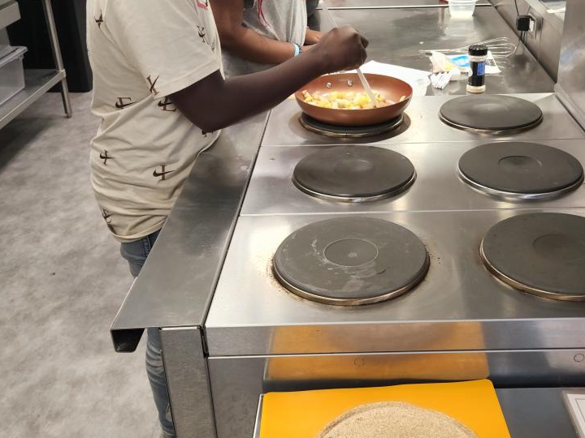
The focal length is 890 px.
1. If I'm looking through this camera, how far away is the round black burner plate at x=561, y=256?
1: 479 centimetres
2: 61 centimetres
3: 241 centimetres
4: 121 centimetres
4
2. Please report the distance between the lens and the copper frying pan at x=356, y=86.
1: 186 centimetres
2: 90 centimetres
1
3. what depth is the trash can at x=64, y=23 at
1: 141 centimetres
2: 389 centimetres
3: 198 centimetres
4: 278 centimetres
2
